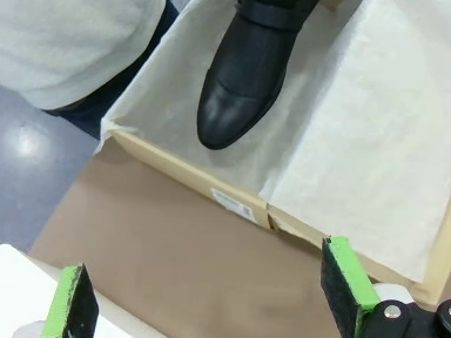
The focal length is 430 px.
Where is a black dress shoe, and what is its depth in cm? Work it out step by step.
Position in the image: (243, 81)
Edges: (229, 27), (289, 53)
Span in the image = √((289 − 229)² + (53 − 27)²) = 65 px
Physical span ≈ 7.3 cm
Depth = focal length × physical span / span in the image = 430 × 7.3 / 65 = 48.3 cm
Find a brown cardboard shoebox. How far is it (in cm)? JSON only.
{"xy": [213, 180], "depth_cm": 41.4}
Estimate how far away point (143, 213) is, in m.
0.550
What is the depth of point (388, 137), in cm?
43.7
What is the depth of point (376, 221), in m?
0.419
